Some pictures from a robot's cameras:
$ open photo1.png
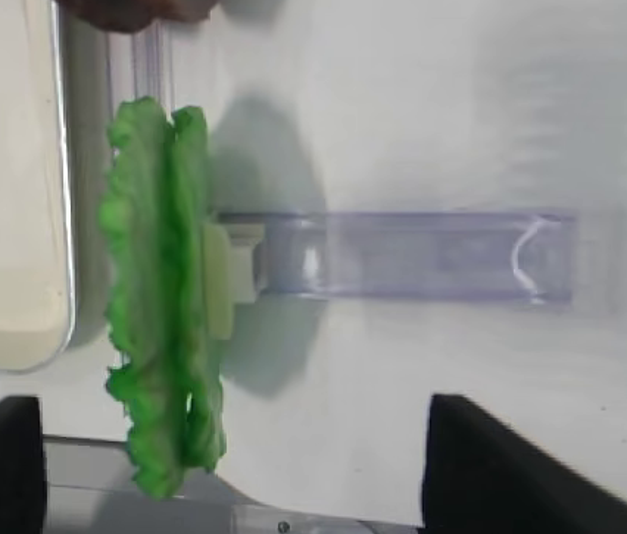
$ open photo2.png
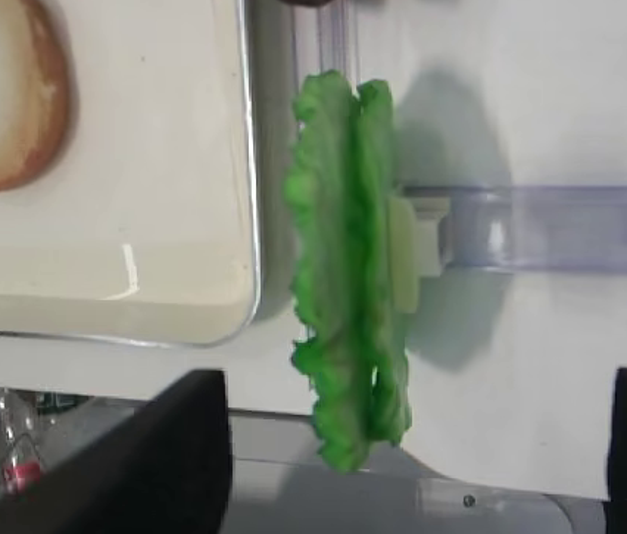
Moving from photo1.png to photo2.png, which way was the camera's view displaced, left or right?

left

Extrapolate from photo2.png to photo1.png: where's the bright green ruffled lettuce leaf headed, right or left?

left

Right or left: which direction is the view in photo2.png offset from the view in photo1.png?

left

